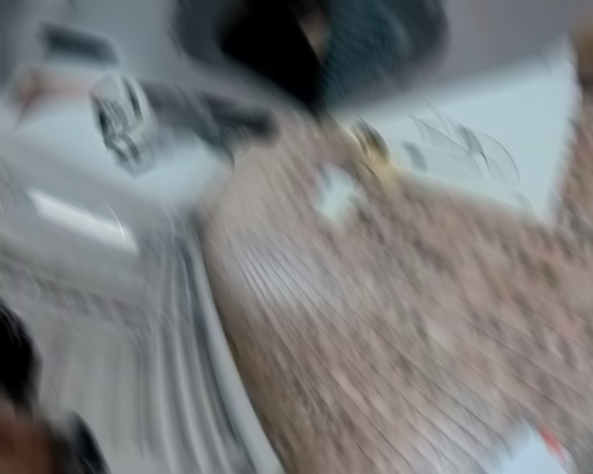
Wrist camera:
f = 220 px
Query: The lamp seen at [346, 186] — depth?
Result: About 80.4 centimeters.
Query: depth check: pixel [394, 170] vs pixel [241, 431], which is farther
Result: I'd go with pixel [241, 431].
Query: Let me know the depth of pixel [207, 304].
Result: Looks like 225.6 centimeters.
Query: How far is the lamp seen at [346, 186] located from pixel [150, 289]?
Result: It's about 236.4 centimeters.
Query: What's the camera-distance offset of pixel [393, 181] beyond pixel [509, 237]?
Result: Looks like 42.1 centimeters.
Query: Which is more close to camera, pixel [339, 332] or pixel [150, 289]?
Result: Pixel [339, 332] is closest.
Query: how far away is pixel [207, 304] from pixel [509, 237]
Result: Just about 246.5 centimeters.
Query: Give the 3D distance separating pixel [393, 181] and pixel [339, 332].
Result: ~77.6 centimeters
